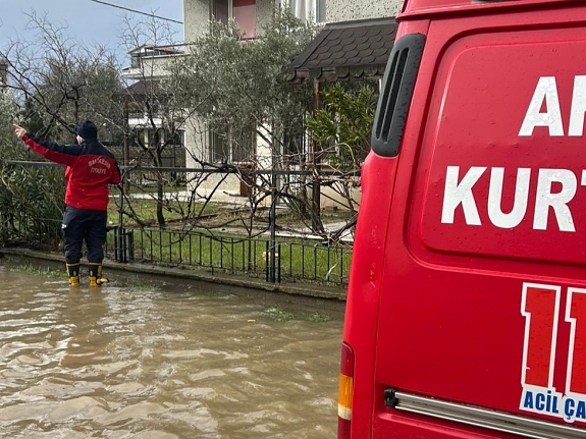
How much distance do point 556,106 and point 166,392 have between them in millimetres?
3429

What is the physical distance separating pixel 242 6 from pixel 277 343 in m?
13.9

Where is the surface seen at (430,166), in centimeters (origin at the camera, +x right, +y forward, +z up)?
(44, 200, 17)

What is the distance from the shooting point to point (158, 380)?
4.63m

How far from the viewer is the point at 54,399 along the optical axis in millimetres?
4290

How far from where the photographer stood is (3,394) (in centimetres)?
436

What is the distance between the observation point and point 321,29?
13.5m

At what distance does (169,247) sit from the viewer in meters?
7.60

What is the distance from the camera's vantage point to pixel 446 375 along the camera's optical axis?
194cm

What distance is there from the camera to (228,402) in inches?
168

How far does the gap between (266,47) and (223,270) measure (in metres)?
7.25

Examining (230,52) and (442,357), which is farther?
(230,52)

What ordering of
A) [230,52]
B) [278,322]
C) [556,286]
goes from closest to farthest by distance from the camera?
[556,286]
[278,322]
[230,52]

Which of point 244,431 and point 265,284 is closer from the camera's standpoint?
point 244,431

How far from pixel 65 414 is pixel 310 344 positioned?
6.89 ft

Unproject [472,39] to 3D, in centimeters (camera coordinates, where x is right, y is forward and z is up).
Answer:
(57, 201, 57)

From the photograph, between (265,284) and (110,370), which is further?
(265,284)

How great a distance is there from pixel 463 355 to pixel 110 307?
5.22 m

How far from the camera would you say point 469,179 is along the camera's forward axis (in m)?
1.93

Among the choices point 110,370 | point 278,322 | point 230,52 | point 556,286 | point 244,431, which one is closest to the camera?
point 556,286

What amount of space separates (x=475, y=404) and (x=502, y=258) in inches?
17.8

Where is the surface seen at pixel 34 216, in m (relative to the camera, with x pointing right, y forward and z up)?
(-3.53, 8.58, 0.04)

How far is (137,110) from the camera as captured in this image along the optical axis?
12.1m
